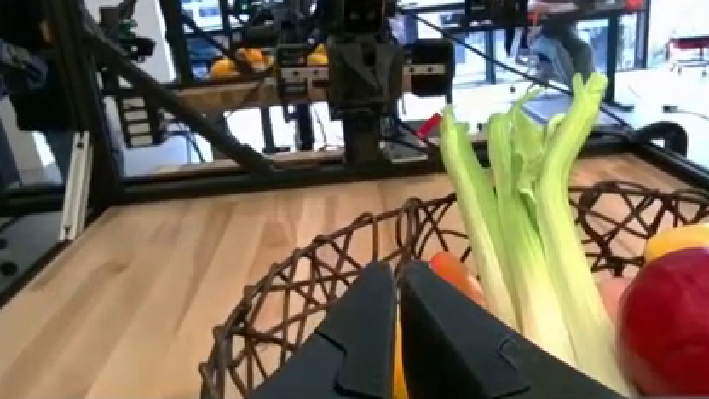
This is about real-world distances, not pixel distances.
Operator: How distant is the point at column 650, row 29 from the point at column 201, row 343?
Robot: 473 cm
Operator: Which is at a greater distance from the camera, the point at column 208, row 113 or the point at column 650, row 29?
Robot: the point at column 650, row 29
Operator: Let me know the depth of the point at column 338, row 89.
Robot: 61 cm
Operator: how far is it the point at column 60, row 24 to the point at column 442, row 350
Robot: 77 cm
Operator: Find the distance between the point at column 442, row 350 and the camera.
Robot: 7 cm
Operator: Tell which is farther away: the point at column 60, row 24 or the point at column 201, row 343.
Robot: the point at column 60, row 24
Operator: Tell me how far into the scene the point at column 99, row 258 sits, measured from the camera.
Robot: 62 cm
